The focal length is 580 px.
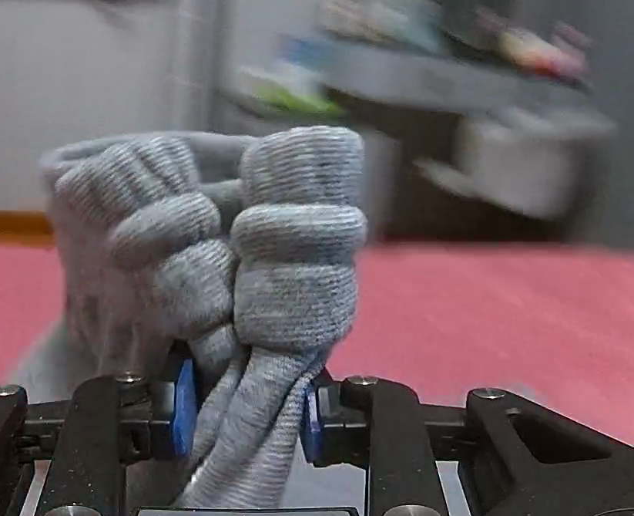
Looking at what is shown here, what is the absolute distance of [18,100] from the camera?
5.397 ft

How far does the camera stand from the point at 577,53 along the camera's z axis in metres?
1.847

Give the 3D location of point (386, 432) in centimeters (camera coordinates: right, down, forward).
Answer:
(1.2, 2.8, 9.1)

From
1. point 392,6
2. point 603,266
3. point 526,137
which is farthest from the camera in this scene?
point 392,6

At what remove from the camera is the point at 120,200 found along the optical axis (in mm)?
131

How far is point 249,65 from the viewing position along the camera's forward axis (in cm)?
177.1

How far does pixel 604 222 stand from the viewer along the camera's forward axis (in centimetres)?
177.3

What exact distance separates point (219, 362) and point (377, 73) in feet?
5.066

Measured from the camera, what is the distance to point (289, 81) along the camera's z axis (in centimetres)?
179.9

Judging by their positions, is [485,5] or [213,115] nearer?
[213,115]

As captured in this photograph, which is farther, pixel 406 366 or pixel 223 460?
pixel 406 366

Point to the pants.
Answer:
(239, 235)

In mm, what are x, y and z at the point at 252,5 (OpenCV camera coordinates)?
(-193, -800, 1704)

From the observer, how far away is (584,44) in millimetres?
1809

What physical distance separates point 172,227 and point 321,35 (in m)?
1.806

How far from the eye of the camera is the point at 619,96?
1.680 m

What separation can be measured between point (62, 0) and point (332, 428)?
1873mm

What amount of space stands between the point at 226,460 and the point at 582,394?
0.492m
